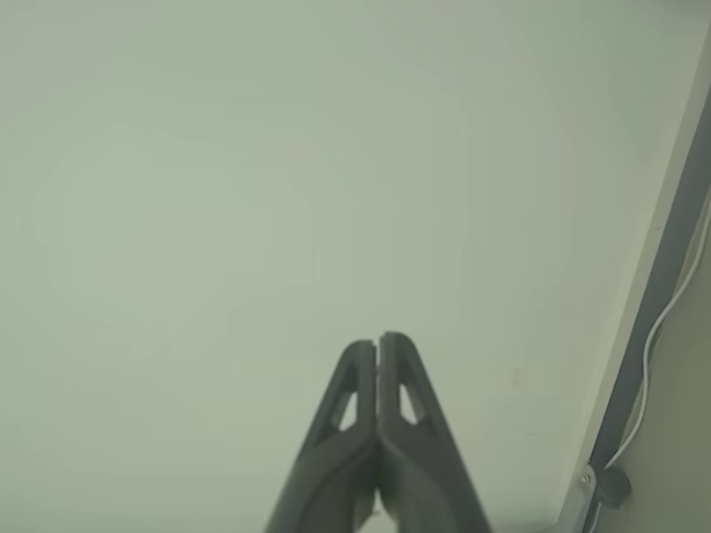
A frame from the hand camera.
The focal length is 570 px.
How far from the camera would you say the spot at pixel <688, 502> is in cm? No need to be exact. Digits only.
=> 75
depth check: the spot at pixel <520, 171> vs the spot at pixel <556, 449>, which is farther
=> spot at pixel <556, 449>
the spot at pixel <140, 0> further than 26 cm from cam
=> Yep.
